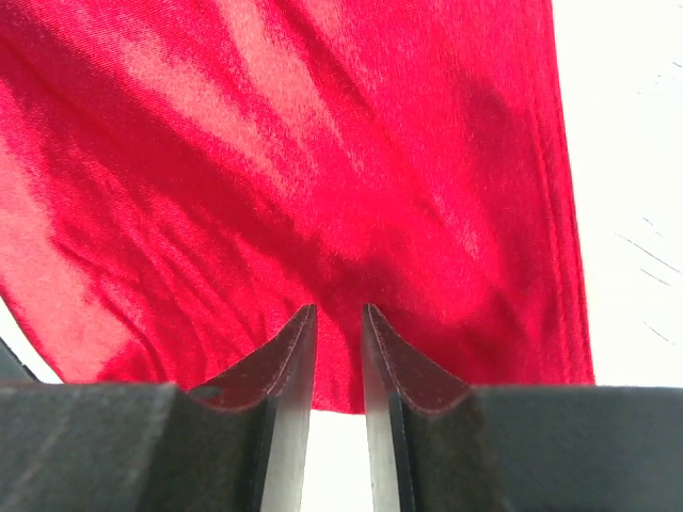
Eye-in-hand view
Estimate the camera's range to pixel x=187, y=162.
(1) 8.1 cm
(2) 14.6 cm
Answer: 2
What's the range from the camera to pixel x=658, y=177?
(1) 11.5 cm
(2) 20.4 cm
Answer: 1
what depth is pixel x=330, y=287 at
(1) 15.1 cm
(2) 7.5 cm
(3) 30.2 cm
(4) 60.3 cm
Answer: 1
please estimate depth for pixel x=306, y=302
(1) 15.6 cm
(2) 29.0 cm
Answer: 1
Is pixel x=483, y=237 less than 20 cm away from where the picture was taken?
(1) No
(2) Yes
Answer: 2
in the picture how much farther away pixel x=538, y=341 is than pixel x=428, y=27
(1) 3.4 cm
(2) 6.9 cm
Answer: 1
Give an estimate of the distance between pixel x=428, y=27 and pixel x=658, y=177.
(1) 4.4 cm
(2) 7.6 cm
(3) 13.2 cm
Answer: 2
